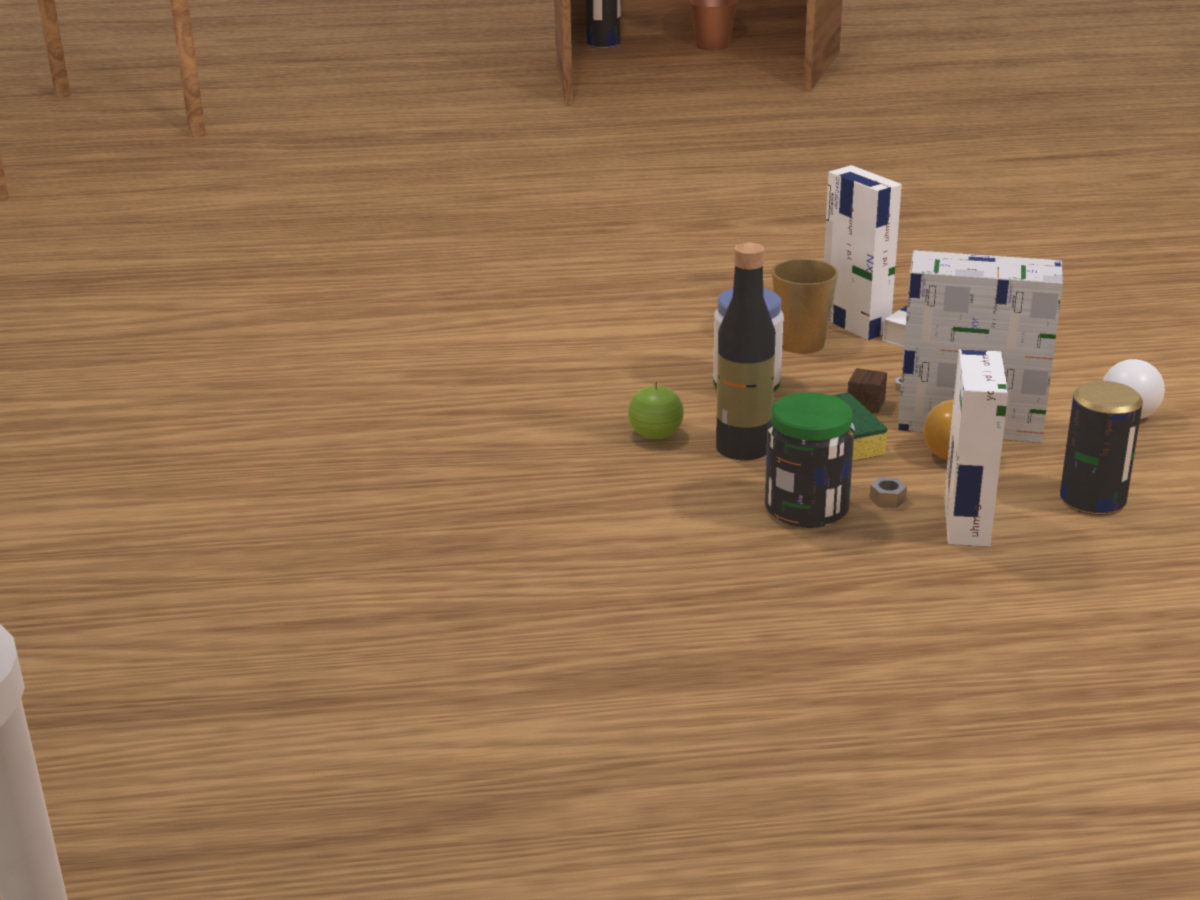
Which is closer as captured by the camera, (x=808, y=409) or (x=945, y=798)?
(x=945, y=798)

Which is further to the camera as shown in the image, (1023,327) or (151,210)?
(151,210)

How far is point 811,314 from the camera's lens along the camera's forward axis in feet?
6.440

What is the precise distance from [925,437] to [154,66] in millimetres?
1970

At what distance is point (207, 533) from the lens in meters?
1.654

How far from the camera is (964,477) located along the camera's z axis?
5.171ft

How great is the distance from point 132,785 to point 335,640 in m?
0.237

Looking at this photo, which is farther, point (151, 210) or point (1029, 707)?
point (151, 210)

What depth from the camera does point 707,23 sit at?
3.118 metres

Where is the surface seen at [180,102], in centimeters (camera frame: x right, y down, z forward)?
(-74.6, -61.8, 293.9)

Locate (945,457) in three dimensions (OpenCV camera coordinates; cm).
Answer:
(36.4, 0.8, 174.2)

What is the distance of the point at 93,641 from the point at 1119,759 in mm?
894

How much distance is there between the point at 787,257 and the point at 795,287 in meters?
0.328

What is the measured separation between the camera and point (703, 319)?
6.850ft

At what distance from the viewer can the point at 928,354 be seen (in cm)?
176.9

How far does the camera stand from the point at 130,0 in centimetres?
360.7

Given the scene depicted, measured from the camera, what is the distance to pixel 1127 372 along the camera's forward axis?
5.907 feet

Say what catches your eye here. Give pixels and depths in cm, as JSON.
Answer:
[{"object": "cup", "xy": [804, 302], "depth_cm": 195.3}, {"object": "bottle", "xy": [745, 362], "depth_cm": 171.1}]
